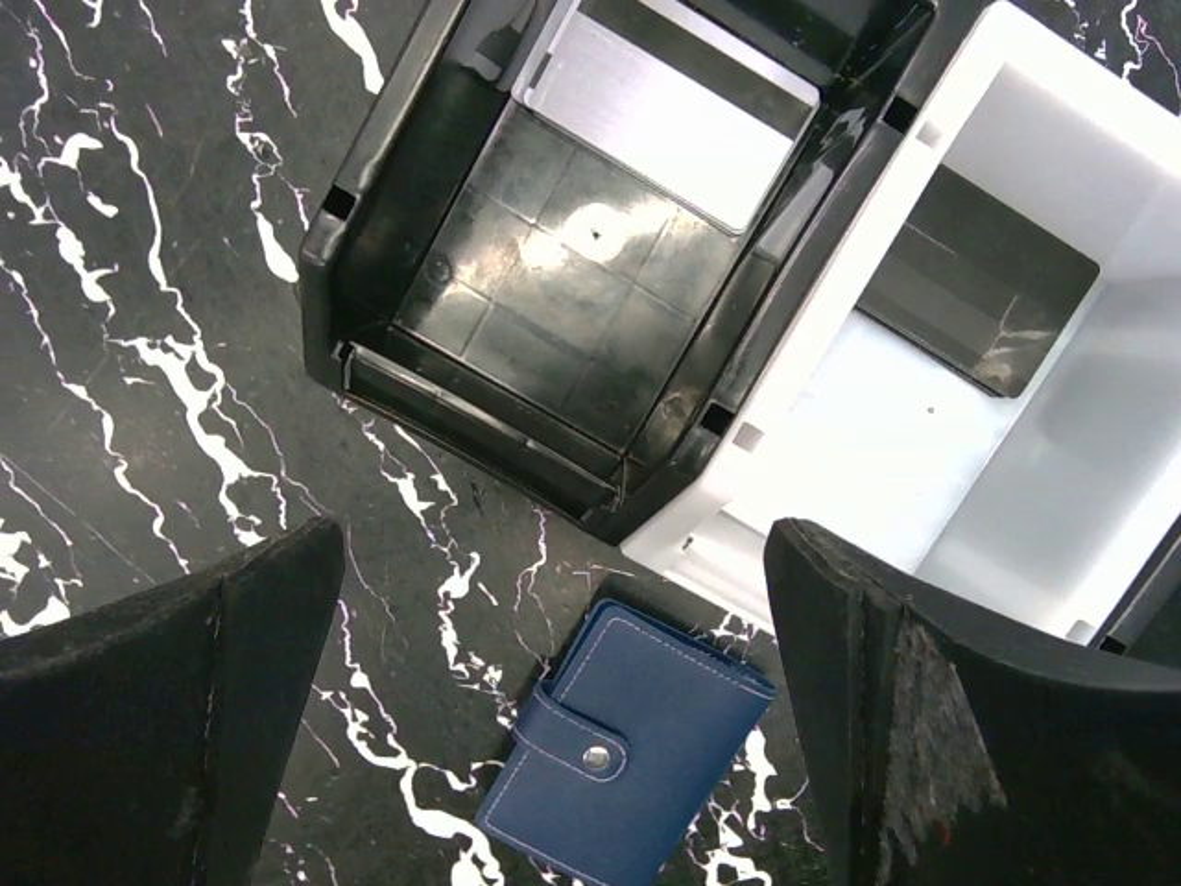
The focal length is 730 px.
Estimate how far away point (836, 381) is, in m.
0.267
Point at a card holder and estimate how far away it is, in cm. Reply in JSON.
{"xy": [646, 715], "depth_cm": 26.7}
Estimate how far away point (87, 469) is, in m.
0.274
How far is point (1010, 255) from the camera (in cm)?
25.3
